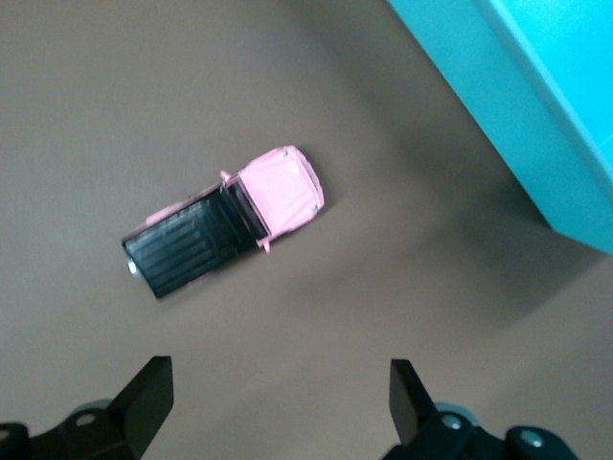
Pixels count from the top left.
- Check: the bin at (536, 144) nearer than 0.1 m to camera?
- nope
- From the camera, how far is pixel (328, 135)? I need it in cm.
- approx. 24.3 cm
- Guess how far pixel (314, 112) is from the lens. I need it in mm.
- approx. 242 mm
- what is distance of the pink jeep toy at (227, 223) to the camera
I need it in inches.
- approx. 9.0 in
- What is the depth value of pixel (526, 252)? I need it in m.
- approx. 0.250 m
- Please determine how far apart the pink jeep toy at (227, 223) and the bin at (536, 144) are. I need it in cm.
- approx. 17.8 cm
